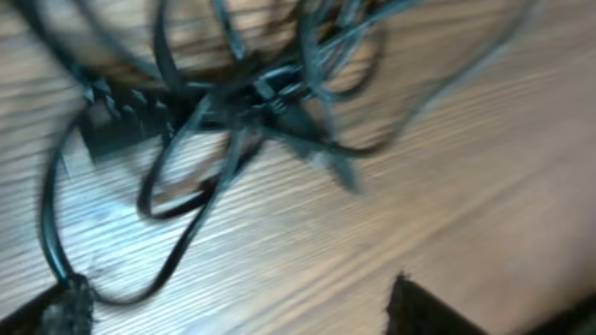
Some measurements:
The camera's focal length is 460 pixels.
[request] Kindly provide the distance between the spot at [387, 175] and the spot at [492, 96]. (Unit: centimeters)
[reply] 7.6 cm.
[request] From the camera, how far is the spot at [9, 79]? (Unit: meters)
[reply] 0.136 m.
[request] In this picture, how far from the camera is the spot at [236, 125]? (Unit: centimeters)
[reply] 18.7 cm.
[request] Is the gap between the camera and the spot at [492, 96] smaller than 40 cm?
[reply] Yes.
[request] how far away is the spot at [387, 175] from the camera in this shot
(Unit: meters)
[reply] 0.254 m.
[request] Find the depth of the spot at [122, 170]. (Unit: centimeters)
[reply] 17.2 cm.
